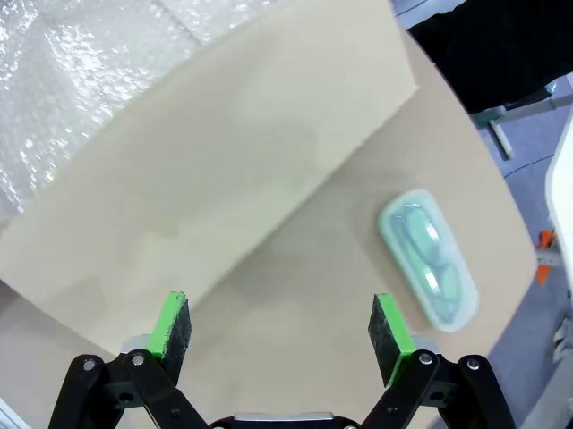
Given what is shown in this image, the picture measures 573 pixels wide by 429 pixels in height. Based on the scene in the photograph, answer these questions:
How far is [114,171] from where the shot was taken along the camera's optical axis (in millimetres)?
154

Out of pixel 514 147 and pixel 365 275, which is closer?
pixel 365 275

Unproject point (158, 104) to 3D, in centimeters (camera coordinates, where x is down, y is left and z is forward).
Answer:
(-6.3, 6.9, 15.7)

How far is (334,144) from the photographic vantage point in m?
0.24

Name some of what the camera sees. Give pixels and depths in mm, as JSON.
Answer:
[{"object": "mint-green case", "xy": [427, 259], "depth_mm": 314}]

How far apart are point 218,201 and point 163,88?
77mm

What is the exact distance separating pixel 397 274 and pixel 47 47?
40.0 cm

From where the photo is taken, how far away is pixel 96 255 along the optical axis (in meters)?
0.16

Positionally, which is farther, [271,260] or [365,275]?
[365,275]

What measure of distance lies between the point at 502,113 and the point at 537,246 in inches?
35.55

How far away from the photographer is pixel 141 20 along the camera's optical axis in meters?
0.22

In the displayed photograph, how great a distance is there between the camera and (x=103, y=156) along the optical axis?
149 mm

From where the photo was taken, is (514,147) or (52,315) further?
(514,147)

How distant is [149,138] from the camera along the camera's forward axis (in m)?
0.16

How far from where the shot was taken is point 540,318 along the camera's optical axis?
65.86 inches

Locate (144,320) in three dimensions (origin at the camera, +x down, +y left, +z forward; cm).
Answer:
(6.8, 9.7, 19.9)

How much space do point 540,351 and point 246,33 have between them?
2.65 m

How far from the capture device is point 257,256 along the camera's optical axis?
26.9 centimetres
